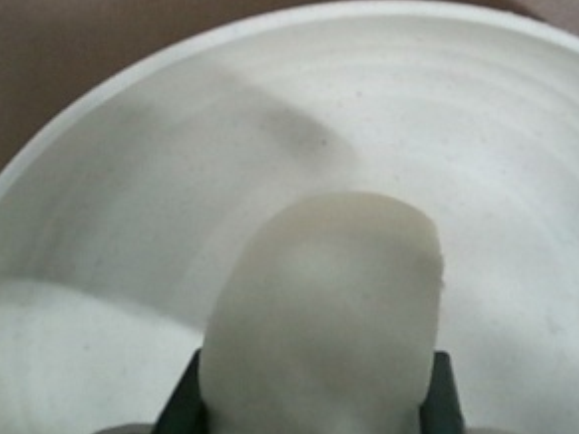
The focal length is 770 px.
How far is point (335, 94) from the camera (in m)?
0.16
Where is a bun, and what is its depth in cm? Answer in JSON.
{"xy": [323, 373], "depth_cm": 12.3}
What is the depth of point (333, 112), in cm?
16.0
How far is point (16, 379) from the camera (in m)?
0.17
